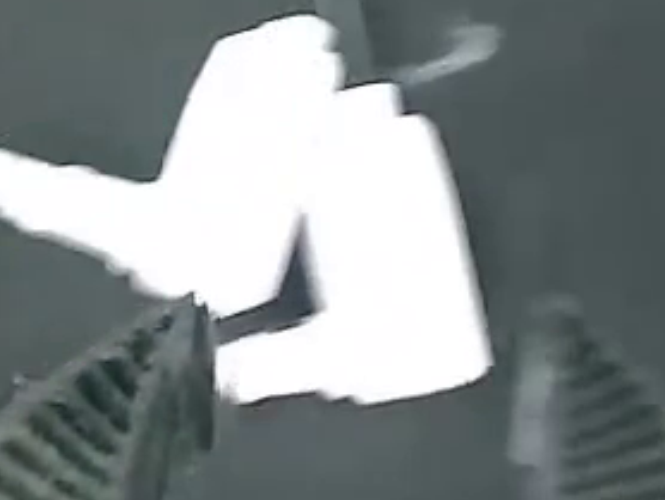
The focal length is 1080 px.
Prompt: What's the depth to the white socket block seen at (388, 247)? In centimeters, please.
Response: Roughly 21.0 cm.

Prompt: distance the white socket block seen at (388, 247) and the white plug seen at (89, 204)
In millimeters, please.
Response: About 58 mm, straight-line.

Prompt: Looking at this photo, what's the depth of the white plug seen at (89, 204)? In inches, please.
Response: I'd estimate 8.2 in.

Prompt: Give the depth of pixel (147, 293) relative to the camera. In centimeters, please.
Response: Roughly 21.0 cm from the viewpoint.

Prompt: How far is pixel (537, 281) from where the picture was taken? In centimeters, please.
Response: I'd say 22.0 cm.

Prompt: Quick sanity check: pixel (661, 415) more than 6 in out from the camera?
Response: Nope.

